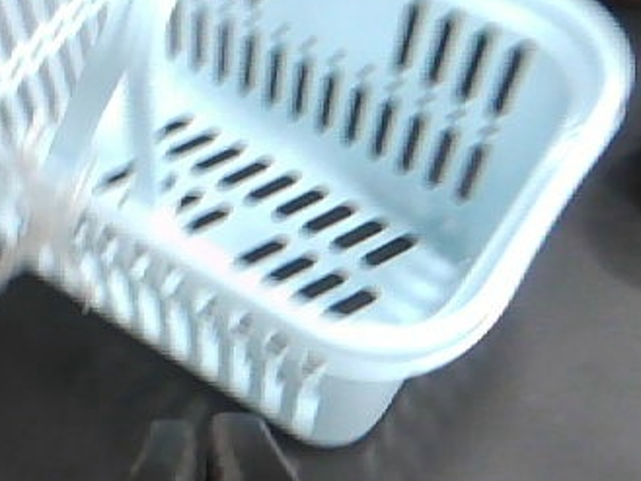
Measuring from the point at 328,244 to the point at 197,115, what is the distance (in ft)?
0.365

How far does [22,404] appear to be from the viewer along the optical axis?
17.42 inches

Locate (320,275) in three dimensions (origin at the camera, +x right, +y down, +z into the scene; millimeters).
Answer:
(0, 18, 493)

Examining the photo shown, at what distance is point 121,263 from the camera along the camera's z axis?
0.377 metres

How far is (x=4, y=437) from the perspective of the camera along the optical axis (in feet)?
1.418

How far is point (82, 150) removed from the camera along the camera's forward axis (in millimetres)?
325

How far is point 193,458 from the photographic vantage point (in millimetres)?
102

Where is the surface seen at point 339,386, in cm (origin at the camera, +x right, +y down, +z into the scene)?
(0.7, 5.5, 36.7)

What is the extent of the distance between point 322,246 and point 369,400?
0.129 metres

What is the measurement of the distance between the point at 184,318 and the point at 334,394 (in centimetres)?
7.3

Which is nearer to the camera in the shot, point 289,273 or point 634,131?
point 289,273

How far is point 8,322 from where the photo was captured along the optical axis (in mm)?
465

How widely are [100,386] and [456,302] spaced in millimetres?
192

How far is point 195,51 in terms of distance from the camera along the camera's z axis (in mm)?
528

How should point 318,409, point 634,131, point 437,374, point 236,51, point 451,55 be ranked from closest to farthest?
point 318,409
point 451,55
point 437,374
point 236,51
point 634,131

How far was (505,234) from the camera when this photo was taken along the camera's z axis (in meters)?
0.360

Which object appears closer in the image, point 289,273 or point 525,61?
point 525,61

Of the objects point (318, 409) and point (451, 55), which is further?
point (451, 55)

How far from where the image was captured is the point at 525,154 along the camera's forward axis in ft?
1.456

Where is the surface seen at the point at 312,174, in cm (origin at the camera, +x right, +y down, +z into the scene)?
(-0.5, -3.6, 52.7)

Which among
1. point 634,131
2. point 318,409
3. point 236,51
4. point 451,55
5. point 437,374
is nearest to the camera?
point 318,409

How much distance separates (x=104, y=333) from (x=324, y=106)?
16.4 centimetres

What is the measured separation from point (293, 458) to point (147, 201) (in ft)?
0.546
